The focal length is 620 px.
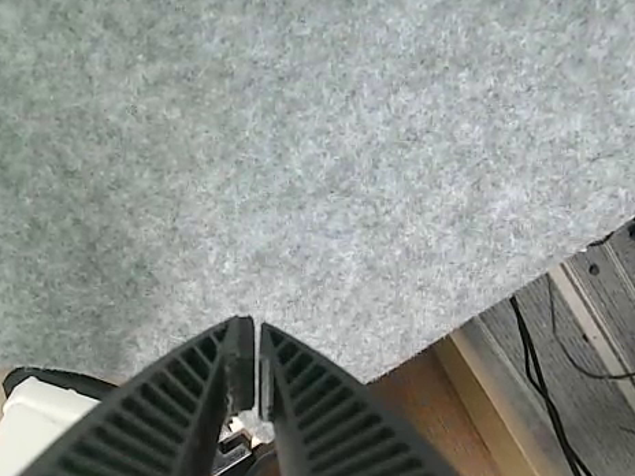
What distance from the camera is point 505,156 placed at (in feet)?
0.773

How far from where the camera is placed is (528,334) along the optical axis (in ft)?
3.710

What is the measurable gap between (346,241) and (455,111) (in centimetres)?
6.3

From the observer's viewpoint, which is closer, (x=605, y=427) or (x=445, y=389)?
(x=445, y=389)

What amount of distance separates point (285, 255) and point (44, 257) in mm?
91

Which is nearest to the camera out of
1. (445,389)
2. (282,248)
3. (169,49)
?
(169,49)

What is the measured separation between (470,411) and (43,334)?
0.257 m

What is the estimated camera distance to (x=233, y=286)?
0.241 metres

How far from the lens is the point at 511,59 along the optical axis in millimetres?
223

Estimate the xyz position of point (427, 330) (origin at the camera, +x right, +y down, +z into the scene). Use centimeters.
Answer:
(4.6, 3.8, 25.8)

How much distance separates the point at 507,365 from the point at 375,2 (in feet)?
3.465

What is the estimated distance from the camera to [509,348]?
114.8 centimetres

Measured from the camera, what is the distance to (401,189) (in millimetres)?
236

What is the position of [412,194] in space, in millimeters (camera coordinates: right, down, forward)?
(36, -17, 237)

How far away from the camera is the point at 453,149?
0.763ft

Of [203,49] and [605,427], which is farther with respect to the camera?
[605,427]

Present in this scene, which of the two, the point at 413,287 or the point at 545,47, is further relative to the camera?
the point at 413,287

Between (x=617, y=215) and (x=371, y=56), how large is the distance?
0.386ft

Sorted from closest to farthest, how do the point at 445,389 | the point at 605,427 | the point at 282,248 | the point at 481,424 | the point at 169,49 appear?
the point at 169,49
the point at 282,248
the point at 481,424
the point at 445,389
the point at 605,427

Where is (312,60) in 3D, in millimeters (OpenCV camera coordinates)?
(-2, -62, 216)

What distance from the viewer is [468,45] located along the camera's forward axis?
0.722 ft

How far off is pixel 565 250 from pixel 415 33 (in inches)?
4.21

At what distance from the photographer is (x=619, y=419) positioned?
121.4 cm
